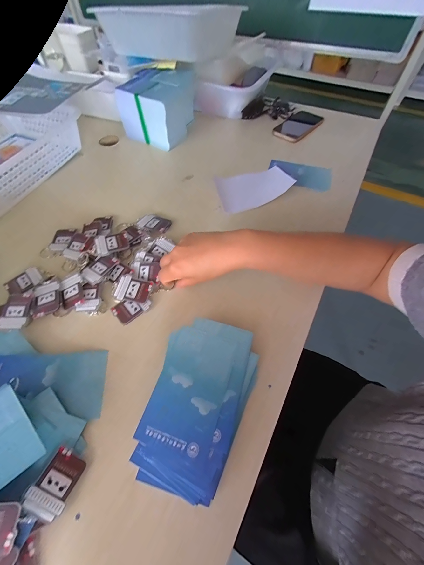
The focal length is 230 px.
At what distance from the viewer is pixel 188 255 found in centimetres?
28.7

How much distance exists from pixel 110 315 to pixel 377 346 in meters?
1.17

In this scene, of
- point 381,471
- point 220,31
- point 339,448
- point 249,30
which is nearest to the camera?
point 381,471

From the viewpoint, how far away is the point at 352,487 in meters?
0.28

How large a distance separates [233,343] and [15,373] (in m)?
0.26

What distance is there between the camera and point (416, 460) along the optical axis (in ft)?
0.73

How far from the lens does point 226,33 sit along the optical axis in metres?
0.56

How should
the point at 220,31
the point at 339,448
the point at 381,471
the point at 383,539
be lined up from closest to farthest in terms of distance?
the point at 383,539 < the point at 381,471 < the point at 339,448 < the point at 220,31

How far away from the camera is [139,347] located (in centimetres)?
31.4

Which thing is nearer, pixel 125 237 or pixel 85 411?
pixel 85 411

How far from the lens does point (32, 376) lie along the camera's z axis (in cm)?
28.1

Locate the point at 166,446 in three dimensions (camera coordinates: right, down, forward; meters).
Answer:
(-0.046, 0.169, 0.239)

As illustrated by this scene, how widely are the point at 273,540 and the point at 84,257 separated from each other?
0.54 metres

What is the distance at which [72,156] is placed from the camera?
55.6 centimetres

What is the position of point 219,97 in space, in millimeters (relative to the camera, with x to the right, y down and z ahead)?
(20, -481, 605)

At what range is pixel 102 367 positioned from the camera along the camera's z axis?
0.30 metres

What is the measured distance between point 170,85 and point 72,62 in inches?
22.56

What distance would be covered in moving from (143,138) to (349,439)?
721 millimetres

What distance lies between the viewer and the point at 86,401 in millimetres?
276

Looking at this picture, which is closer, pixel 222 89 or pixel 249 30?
pixel 222 89

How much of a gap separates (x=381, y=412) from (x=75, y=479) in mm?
358

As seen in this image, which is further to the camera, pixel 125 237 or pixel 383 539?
pixel 125 237

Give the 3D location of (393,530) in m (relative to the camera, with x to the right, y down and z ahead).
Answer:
(0.165, 0.227, 0.213)
